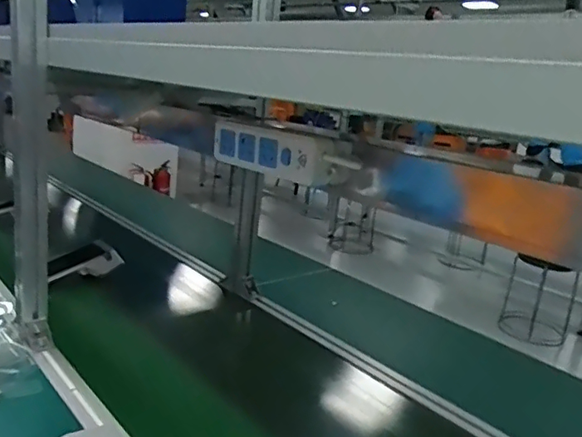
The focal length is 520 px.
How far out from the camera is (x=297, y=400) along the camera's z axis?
1.53 meters

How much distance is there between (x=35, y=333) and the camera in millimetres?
913

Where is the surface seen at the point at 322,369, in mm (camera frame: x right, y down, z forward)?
(92, 440, 1526)

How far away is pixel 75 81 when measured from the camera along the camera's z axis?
77.3 cm

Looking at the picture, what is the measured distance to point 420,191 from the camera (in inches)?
54.17

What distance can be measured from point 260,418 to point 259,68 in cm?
102.7

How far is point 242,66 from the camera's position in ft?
2.89

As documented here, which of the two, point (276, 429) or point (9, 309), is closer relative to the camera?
point (9, 309)

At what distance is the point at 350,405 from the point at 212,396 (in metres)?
0.40

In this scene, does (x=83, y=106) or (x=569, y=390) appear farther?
(x=569, y=390)

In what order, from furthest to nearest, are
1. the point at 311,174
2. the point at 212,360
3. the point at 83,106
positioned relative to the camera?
1. the point at 212,360
2. the point at 83,106
3. the point at 311,174

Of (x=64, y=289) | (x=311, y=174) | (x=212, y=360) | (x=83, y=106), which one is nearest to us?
(x=311, y=174)

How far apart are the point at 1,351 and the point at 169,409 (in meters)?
0.69

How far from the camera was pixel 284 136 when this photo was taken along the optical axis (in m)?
0.61

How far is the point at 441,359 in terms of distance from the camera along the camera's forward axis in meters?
1.54

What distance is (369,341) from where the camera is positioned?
1.52 m

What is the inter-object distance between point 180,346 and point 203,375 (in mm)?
108

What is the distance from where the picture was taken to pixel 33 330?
912 mm

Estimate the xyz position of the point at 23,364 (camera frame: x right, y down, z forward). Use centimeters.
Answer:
(-42.2, 23.0, 82.6)

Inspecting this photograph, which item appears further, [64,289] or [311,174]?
[64,289]

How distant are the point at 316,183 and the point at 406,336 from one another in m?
1.04

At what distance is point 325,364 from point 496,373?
0.50 meters

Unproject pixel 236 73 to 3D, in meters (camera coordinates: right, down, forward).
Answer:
(-0.092, -0.244, 0.879)
